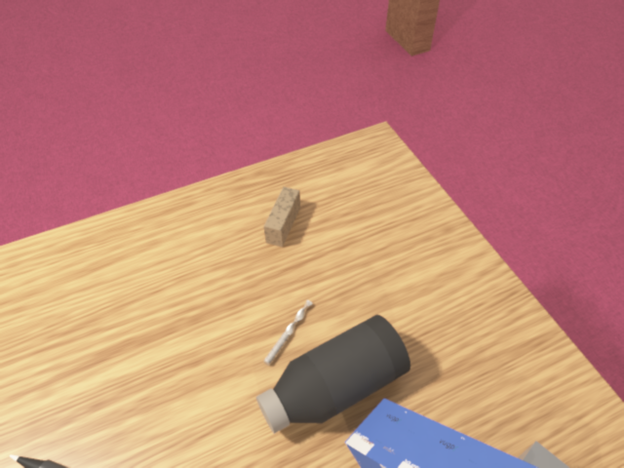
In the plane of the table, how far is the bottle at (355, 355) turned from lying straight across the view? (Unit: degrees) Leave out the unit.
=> 30
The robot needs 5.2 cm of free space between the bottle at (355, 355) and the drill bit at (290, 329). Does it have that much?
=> no
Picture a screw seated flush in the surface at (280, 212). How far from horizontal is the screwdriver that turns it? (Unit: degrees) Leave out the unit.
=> 90
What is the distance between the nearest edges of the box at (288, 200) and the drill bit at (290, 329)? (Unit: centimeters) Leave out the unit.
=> 6.7
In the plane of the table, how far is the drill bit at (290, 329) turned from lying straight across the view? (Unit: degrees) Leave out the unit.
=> 59
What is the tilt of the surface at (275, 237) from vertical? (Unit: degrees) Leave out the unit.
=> 0
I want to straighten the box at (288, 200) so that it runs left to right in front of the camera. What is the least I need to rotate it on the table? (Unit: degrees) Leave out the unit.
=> 72
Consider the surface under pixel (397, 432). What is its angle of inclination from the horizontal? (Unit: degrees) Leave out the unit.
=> 39
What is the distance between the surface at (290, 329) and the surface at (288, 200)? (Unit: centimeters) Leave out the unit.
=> 13.3
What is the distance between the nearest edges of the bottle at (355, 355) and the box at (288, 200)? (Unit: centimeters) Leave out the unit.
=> 12.2
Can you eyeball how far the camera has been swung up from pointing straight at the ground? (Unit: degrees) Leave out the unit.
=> 38
